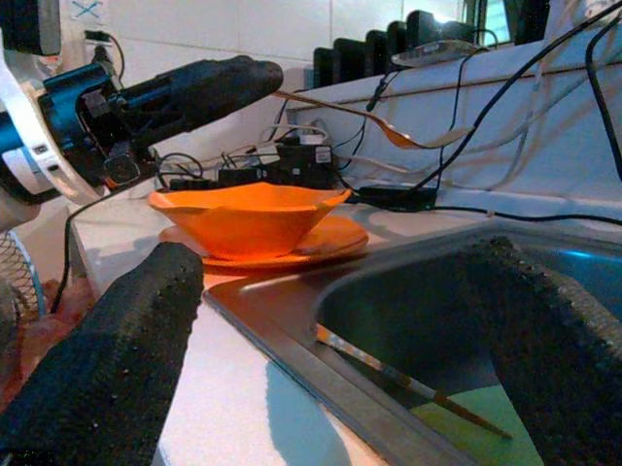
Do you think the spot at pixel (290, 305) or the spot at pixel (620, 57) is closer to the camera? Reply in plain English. the spot at pixel (290, 305)
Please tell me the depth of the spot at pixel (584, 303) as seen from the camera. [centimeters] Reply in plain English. Looks like 6.9 cm.
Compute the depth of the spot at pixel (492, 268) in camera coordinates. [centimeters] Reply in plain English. Approximately 8.8 cm.
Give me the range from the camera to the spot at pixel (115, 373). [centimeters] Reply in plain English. Somewhere near 6.0 cm.
